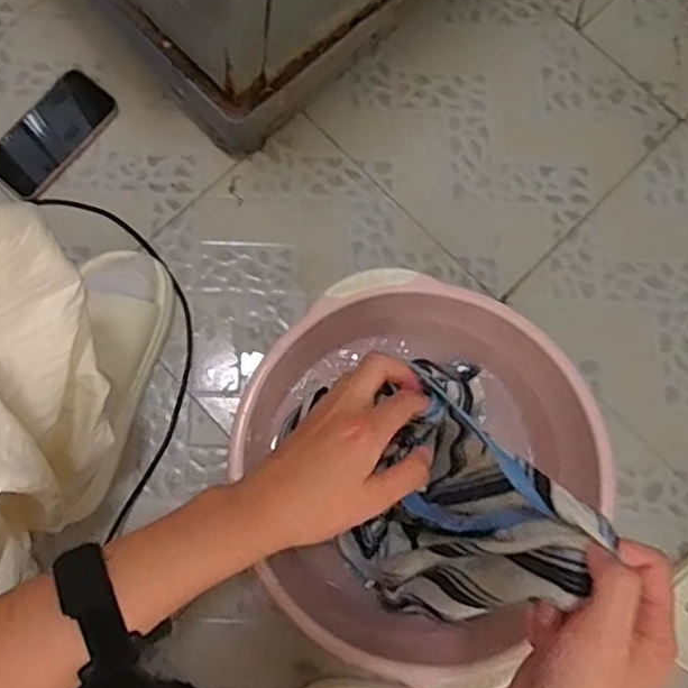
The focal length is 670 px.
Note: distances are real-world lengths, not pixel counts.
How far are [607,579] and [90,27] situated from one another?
712 millimetres

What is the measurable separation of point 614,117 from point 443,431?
0.449m

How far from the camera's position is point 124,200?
68.4cm

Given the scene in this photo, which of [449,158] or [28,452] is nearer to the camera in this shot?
[28,452]

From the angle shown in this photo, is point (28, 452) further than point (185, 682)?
No

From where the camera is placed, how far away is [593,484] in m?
0.580

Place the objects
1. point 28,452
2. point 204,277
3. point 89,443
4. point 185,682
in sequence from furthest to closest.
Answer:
point 204,277, point 185,682, point 89,443, point 28,452

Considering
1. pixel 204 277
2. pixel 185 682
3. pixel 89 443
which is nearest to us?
pixel 89 443

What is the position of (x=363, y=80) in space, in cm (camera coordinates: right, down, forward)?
(1.7, -29.6, 74.2)

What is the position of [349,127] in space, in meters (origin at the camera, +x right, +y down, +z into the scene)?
(0.002, -0.239, 0.728)

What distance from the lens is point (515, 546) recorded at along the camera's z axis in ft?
1.356

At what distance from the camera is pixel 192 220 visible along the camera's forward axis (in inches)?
27.21

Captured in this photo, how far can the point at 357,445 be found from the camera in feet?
1.302

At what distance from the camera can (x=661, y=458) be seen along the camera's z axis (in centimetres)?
71.8

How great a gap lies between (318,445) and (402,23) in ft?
1.813

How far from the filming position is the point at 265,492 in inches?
14.96

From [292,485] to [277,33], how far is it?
39.7 centimetres

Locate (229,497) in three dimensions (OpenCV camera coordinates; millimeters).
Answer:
(-67, 86, 378)

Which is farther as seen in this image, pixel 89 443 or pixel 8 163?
pixel 8 163

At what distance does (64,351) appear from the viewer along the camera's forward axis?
40.8 centimetres

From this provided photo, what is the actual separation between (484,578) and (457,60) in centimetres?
56.1

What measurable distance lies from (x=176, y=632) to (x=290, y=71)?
0.547 m

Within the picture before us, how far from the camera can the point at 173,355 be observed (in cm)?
66.8
